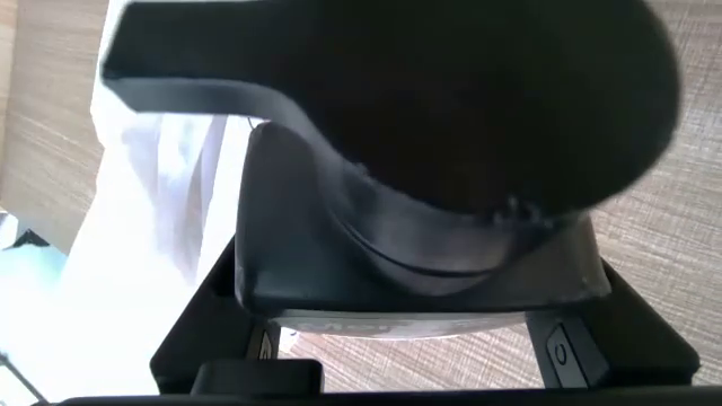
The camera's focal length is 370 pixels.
Question: Can you tell how far pixel (105, 113) is from the camera?
[1] 14 centimeters
[2] 7 centimeters
[3] 27 centimeters
Answer: 3

Question: Can you tell how far pixel (690, 131) is from the camera?
[1] 27 centimeters
[2] 14 centimeters
[3] 91 centimeters
[4] 49 centimeters
Answer: 2

Question: Can you tell how far pixel (65, 54) is from the camera?
[1] 57 centimeters
[2] 35 centimeters
[3] 92 centimeters
Answer: 2

Question: Can you tell how far pixel (681, 235) is from the camera?
[1] 31 centimeters
[2] 14 centimeters
Answer: 2

Question: Can you tell how far pixel (105, 126) is from the camera?
[1] 107 centimeters
[2] 53 centimeters
[3] 215 centimeters
[4] 27 centimeters
Answer: 4

Question: Can you tell how far pixel (199, 255) is from the camera?
[1] 6 centimeters
[2] 26 centimeters
[3] 13 centimeters
Answer: 2

Question: I want to know how far pixel (105, 113) is from pixel (199, 255).
[1] 8 centimeters
[2] 12 centimeters
Answer: 2

Question: Quick one: depth of pixel (152, 178)?
[1] 13 centimeters
[2] 58 centimeters
[3] 6 centimeters
[4] 27 centimeters
Answer: 4

